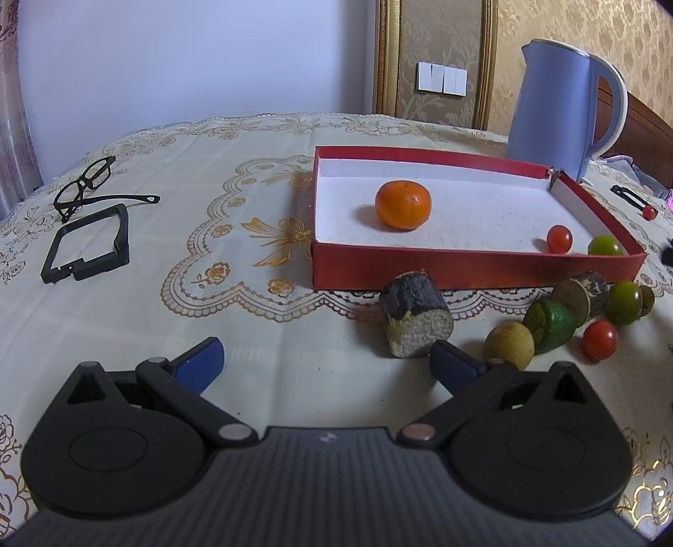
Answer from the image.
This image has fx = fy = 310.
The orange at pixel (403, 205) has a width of 4.5 centimetres.
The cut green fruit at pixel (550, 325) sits 13.7 centimetres from the camera.
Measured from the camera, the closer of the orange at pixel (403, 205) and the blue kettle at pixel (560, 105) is the orange.
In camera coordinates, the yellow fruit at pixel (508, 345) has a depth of 13.0 centimetres.
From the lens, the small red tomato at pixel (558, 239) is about 21.6 centimetres away.
